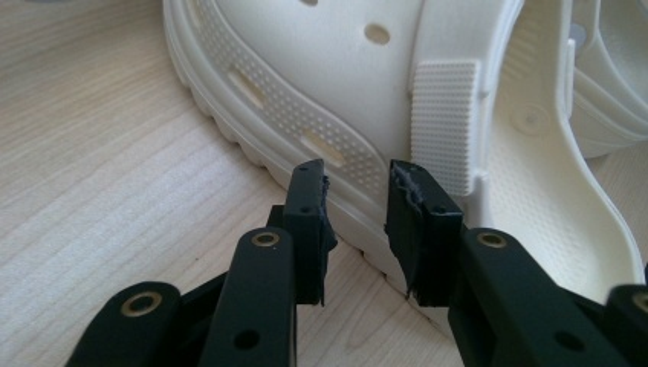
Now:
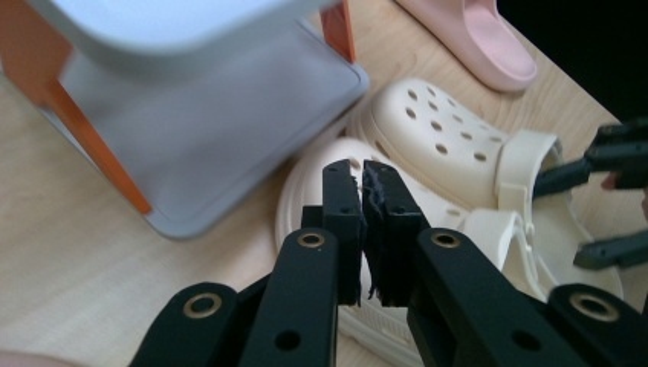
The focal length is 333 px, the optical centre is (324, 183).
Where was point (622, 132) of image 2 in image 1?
moved
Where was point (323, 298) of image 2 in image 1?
on the gripper
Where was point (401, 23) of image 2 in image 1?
out of view
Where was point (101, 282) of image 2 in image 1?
out of view
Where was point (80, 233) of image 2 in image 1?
out of view
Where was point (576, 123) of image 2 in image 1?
out of view
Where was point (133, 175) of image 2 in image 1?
out of view
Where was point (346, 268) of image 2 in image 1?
on the gripper
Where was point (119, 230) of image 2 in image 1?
out of view
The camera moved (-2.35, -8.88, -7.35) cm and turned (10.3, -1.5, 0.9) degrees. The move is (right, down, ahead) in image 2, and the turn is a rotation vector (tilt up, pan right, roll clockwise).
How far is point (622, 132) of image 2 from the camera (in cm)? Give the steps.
Same point in image 1: it moved, so can't triangulate
Estimated depth ≈ 23.2 cm
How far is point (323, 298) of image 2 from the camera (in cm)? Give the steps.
Same point in image 1: it moves with the camera, so can't triangulate
Estimated depth ≈ 5.5 cm
